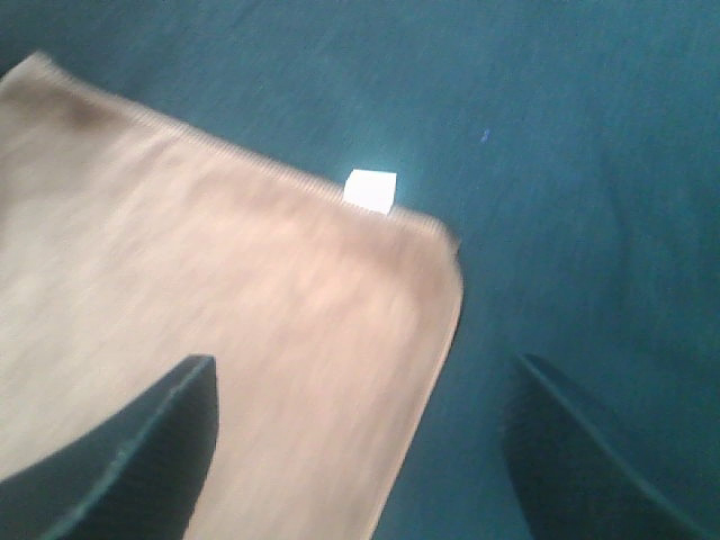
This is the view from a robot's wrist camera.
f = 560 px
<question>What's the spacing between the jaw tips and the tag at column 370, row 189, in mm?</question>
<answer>212 mm</answer>
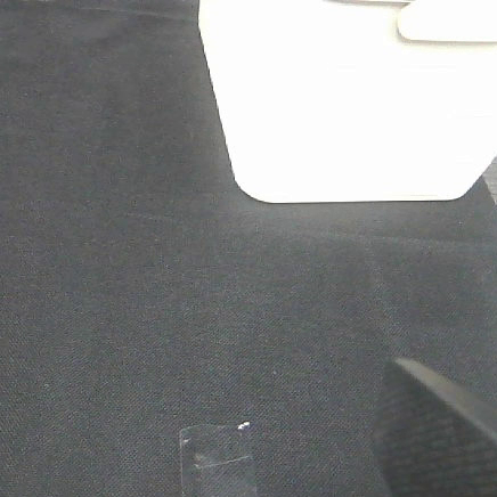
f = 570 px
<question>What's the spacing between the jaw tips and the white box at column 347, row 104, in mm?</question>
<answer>342 mm</answer>
